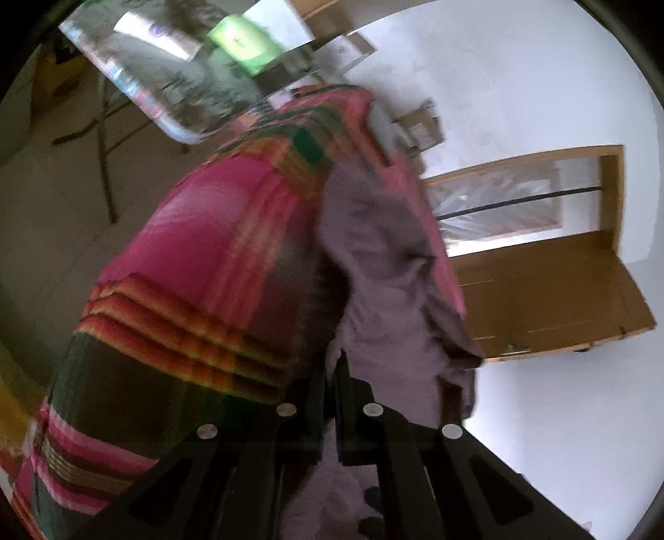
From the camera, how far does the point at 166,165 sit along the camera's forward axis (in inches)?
26.47

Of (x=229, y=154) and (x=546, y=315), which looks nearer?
(x=229, y=154)

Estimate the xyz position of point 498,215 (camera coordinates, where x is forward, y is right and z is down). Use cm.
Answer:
(153.9, 126.1, -56.2)

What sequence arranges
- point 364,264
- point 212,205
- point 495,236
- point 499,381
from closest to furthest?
point 212,205
point 364,264
point 499,381
point 495,236

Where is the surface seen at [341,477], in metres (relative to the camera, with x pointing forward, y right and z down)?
(0.133, 0.008, 0.121)

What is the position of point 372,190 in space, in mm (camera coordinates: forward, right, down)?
(195, 36, -83)

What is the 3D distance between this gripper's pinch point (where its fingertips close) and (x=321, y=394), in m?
0.035

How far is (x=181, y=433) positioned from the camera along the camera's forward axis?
0.080 m

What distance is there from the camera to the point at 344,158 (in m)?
0.222

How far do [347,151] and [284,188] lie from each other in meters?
0.120

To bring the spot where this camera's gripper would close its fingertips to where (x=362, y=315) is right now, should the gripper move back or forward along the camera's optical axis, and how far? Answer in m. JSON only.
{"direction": "forward", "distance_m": 0.047}

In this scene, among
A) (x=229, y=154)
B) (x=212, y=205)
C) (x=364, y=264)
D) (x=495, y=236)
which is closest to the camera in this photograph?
(x=212, y=205)

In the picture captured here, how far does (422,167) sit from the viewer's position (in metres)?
1.096

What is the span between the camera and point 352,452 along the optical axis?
69mm

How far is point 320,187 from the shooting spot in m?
0.183

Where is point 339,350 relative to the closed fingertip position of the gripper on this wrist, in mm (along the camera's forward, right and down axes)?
(0, 6, -4)

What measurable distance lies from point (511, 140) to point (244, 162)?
1476 millimetres

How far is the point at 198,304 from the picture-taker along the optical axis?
0.323ft

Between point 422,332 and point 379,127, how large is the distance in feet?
0.956

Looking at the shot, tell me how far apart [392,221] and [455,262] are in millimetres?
1950

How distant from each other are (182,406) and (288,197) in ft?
0.428

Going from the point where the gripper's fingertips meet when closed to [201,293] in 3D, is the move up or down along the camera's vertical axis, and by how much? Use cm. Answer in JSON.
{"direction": "up", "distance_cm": 3.4}

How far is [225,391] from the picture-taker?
0.102m

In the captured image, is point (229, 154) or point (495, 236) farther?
point (495, 236)

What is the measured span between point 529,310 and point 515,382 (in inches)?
17.68

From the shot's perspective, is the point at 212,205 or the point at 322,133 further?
the point at 322,133

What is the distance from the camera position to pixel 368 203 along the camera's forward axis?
19.7cm
